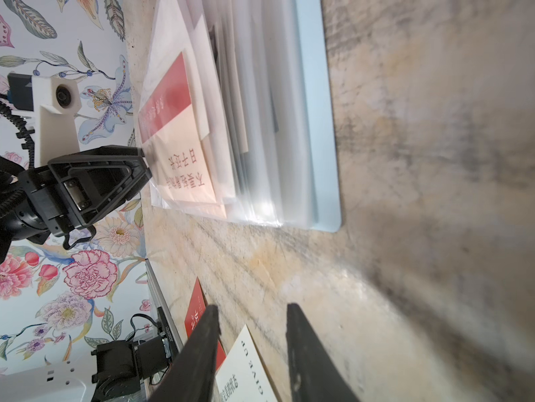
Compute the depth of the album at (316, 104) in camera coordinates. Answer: 10.4 centimeters.
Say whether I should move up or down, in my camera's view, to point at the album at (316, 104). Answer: Up.
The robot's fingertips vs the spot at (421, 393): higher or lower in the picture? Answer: Higher.
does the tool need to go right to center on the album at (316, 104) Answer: Yes.
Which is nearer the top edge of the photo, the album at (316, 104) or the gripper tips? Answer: The album at (316, 104).
